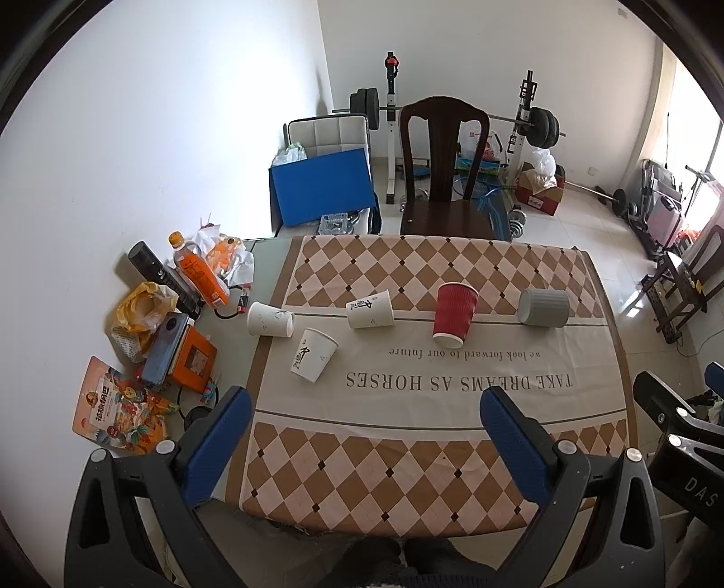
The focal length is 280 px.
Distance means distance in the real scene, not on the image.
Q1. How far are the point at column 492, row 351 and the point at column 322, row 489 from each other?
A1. 0.430 m

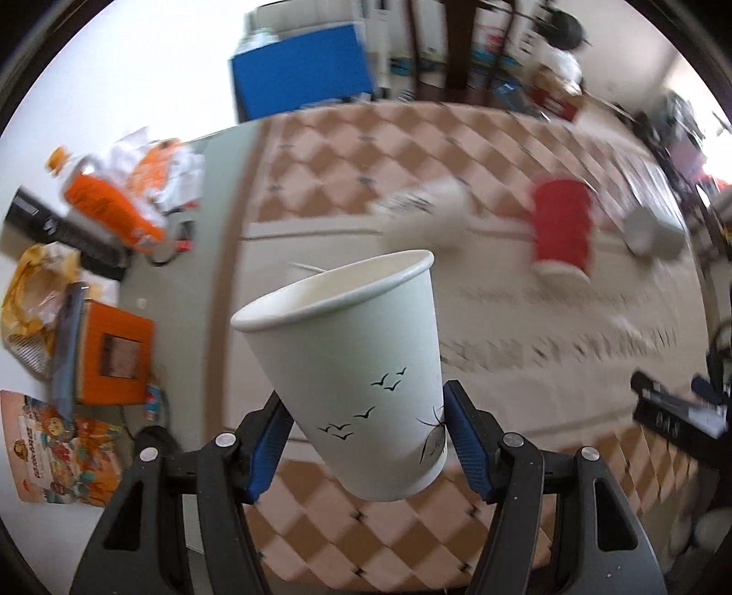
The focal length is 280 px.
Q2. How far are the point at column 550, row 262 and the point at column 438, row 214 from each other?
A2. 0.126 m

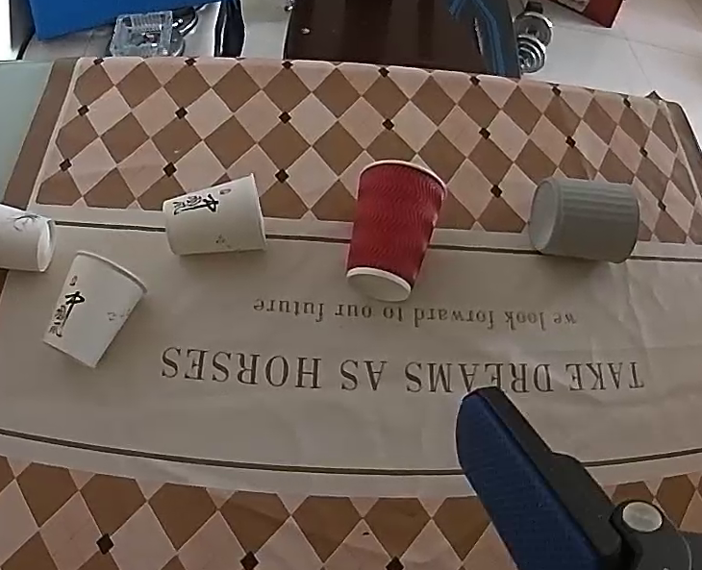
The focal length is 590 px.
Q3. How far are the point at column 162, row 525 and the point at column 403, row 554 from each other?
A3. 0.207 m

